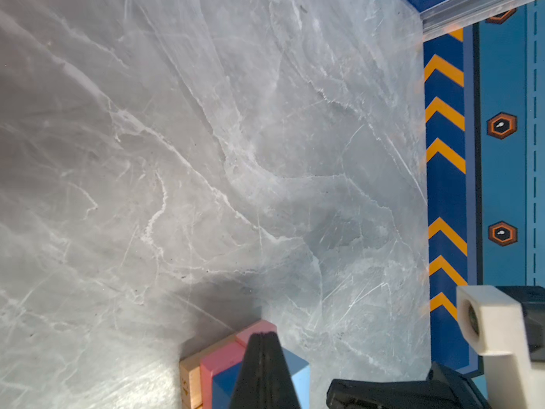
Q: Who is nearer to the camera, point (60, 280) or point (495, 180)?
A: point (60, 280)
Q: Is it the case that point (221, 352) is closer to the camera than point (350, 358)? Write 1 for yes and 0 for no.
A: 1
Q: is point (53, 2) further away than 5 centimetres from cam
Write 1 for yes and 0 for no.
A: 1
